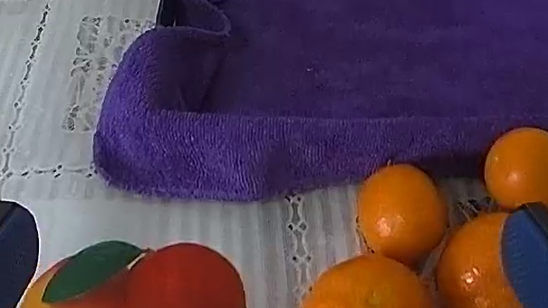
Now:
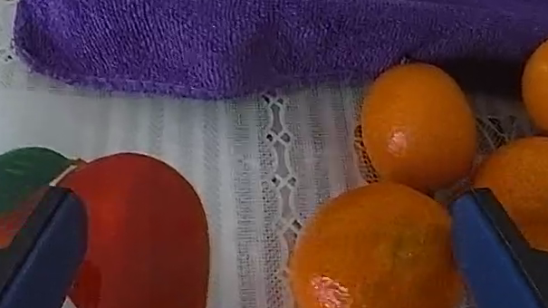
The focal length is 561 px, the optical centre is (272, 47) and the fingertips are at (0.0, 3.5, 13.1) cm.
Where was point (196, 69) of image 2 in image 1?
[231, 180]
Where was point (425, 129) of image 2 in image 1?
[402, 214]
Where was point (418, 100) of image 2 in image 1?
[397, 193]
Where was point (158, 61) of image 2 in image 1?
[203, 175]
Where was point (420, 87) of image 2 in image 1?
[399, 183]
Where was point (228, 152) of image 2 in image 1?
[259, 239]
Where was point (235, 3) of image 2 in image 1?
[255, 131]
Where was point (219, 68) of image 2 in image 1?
[248, 178]
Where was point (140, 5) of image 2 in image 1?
[187, 137]
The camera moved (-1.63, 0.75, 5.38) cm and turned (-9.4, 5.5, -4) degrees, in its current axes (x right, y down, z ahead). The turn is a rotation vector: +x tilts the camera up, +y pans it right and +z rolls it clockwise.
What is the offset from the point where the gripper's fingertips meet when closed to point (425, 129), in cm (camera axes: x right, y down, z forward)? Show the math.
Same point in image 1: (402, 214)
Lens distortion: small
Without the rotation = (402, 214) rotated by (9.4, -5.5, 4) degrees = (335, 122)
Disparity in x = 335 - 425 = -90 px
Pixels from centre = 335 - 272 = 63 px
Depth = (focal length × move right - pixels from centre × move ahead) / disparity = (561 × (-1.63) - 63 × 5.38) / (-90) = (-914.43 - 338.94) / (-90) = -1253.37 / (-90) = 13.9 cm
Right of the camera = (x - centre x) × depth / focal length = (425 - 272) × 13.9 / 561 = 3.8 cm
Down from the camera = (y - centre y) × depth / focal length = (129 - 47) × 13.9 / 561 = 2.0 cm
From the fingertips = (right, down, depth) - fingertips = (3.8, 2.0, 13.9) - (0.0, 3.5, 13.1) = (3.8, -1.5, 0.8) cm
Between the fingers? maybe
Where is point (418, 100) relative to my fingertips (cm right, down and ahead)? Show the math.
Same point in image 1: (397, 193)
Lens distortion: small
Without the rotation = (397, 193) rotated by (9.4, -5.5, 4) degrees = (332, 103)
Disparity in x = 332 - 418 = -86 px
Pixels from centre = 332 - 272 = 60 px
Depth = (focal length × move right - pixels from centre × move ahead) / disparity = (561 × (-1.63) - 60 × 5.38) / (-86) = (-914.43 - 322.8) / (-86) = -1237.23 / (-86) = 14.4 cm
Right of the camera ≈ 3.9 cm
Down from the camera ≈ 1.4 cm
From the fingertips = (right, down, depth) - fingertips = (3.9, 1.4, 14.4) - (0.0, 3.5, 13.1) = (3.9, -2.1, 1.3) cm
Between the fingers? no
